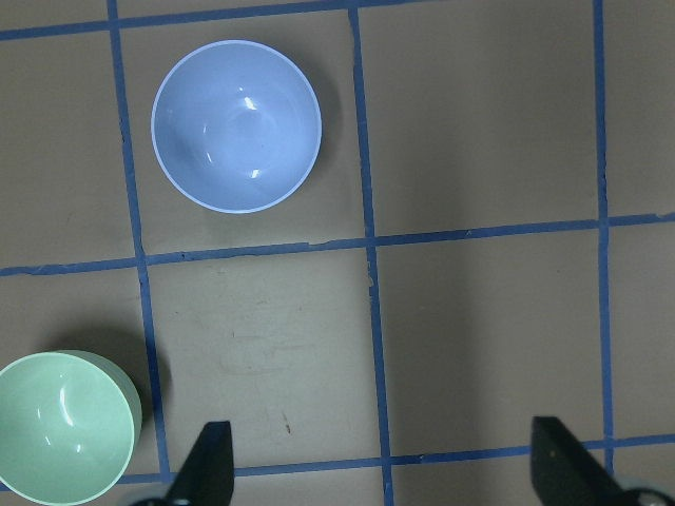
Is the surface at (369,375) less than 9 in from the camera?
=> No.
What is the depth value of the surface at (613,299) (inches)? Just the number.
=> 20.6
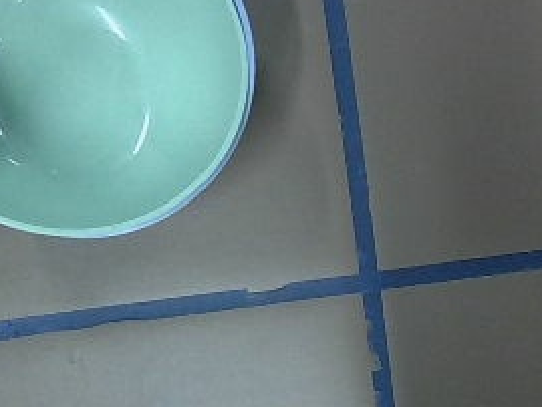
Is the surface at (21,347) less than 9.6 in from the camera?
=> No.
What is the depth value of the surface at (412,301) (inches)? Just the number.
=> 19.3
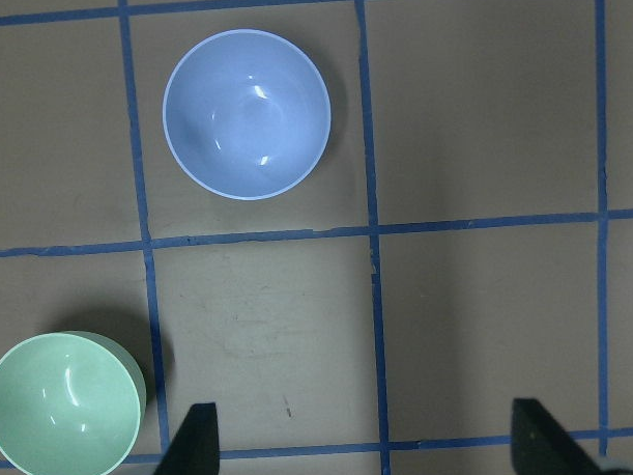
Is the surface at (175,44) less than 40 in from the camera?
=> Yes.
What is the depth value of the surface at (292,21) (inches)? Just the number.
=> 19.3
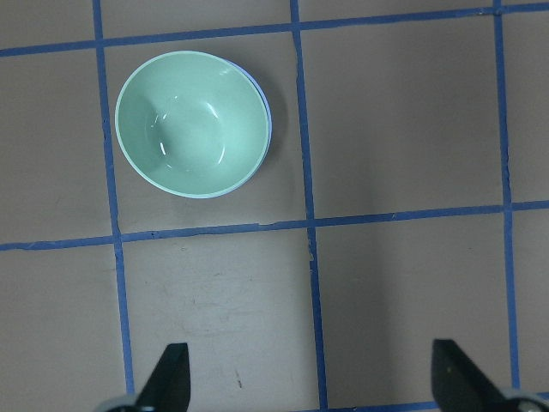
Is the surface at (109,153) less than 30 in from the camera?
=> Yes.
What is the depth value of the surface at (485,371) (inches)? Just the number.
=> 20.2
